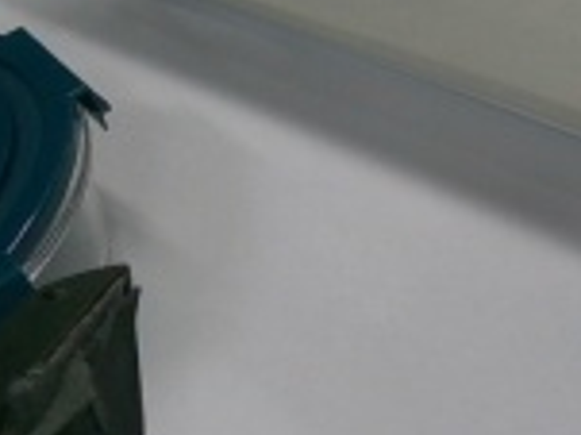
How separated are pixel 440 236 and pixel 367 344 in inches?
1.92

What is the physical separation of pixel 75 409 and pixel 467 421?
0.188 meters

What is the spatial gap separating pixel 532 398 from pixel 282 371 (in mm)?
80

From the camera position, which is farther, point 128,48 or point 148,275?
point 128,48

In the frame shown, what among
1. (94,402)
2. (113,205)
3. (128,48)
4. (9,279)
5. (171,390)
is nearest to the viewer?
(94,402)

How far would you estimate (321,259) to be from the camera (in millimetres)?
298

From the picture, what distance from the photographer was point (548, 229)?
0.284m

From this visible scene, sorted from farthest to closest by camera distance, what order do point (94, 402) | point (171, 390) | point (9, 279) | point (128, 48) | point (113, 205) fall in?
point (128, 48), point (113, 205), point (171, 390), point (9, 279), point (94, 402)

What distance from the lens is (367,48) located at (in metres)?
0.349

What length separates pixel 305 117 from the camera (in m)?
0.345

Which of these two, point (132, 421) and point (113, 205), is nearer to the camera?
point (132, 421)

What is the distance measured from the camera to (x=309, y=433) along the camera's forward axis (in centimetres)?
25.6

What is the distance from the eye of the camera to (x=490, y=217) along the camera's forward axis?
292mm

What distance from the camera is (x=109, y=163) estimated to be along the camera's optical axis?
35.3 centimetres

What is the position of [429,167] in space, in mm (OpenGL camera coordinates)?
(53, 19, -314)

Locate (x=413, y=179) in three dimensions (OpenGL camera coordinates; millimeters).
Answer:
(46, 14, -312)

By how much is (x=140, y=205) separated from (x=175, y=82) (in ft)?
0.229

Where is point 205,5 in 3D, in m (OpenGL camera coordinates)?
(-0.039, 0.100, -0.407)

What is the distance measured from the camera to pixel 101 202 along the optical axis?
34.1 cm

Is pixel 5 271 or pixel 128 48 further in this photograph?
pixel 128 48

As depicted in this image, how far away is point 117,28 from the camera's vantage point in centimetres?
41.2

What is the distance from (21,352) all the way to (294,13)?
30.7 cm

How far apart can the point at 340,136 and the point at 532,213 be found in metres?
0.085
